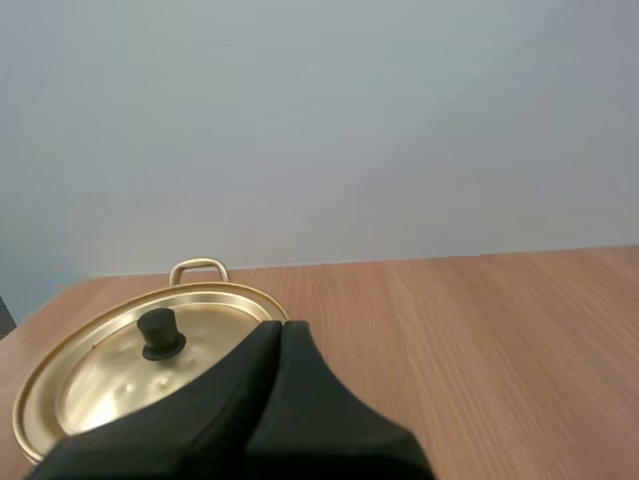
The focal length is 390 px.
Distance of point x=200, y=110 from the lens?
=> 42.3cm
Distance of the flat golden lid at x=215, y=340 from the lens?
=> 26.3cm
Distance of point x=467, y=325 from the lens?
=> 37.5cm
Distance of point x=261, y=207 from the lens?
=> 47.6cm
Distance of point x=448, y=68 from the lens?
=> 40.9cm
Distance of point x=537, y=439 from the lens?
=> 25.9cm
